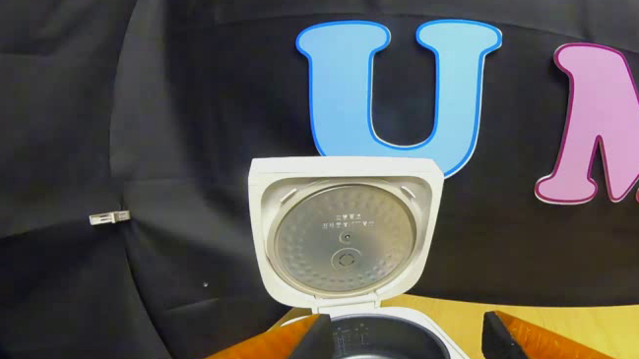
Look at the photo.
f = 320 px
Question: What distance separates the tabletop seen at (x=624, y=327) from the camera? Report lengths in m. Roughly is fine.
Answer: Roughly 0.37 metres.

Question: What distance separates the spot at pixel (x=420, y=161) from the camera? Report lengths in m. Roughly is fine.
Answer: Roughly 0.39 metres.

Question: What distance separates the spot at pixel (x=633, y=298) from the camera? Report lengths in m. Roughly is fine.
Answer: Roughly 0.40 metres.

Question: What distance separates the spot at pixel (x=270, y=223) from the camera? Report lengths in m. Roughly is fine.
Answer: Roughly 0.38 metres.

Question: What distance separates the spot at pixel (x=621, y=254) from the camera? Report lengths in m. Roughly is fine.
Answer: Roughly 0.39 metres.

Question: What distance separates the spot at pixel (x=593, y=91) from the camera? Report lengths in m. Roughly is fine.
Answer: Roughly 0.33 metres.

